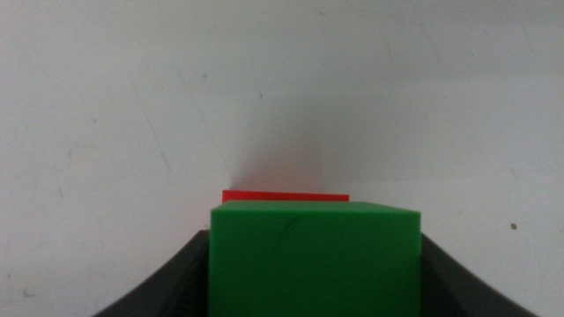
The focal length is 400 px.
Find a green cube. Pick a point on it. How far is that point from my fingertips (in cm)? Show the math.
Where the fingertips would meet: pixel (304, 263), depth ~ 11.9 cm
Green cube: pixel (312, 259), depth ~ 9.9 cm
Forward = object depth - fingertip depth = 9.9 - 11.9 = -2.0 cm
Right of the fingertips ~ 0.1 cm
Down from the fingertips ~ -0.6 cm
Straight-line distance = sqrt(forward**2 + right**2 + down**2) = sqrt((-2.0)**2 + 0.1**2 + (-0.6)**2) = 2.1 cm
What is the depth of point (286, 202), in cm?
19.0
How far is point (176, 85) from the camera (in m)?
0.203
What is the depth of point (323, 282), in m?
0.099
